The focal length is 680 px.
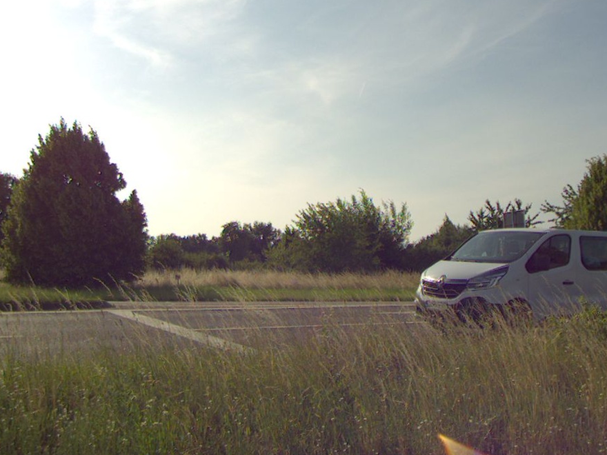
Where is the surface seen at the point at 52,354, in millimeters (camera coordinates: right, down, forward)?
(-2098, 1021, 5533)

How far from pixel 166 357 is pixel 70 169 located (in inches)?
1055

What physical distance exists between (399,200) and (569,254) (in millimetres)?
43034

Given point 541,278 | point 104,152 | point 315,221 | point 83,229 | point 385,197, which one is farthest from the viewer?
point 385,197

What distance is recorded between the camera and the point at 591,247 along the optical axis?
12733mm

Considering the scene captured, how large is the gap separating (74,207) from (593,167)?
30.2 metres

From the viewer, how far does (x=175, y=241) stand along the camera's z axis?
56.4 meters

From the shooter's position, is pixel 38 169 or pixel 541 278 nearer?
pixel 541 278

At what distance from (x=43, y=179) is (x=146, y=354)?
2644 centimetres

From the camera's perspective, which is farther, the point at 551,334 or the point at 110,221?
the point at 110,221

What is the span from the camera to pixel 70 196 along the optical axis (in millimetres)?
29349

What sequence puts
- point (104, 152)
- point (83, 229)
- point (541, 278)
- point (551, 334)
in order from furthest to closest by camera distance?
point (104, 152) → point (83, 229) → point (541, 278) → point (551, 334)

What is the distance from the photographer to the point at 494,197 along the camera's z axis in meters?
57.9

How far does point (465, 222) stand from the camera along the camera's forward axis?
190ft

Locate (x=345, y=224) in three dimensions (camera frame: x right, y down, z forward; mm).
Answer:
(2735, -170, 45553)

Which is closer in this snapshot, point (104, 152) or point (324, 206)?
point (104, 152)

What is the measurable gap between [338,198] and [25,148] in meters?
28.5

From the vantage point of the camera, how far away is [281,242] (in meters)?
55.9

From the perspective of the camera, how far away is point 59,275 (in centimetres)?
3013

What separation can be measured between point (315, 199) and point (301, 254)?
372 centimetres

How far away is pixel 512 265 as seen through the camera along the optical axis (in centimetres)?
1189

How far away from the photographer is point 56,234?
101ft

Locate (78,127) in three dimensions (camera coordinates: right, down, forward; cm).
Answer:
(-1105, -468, 3266)
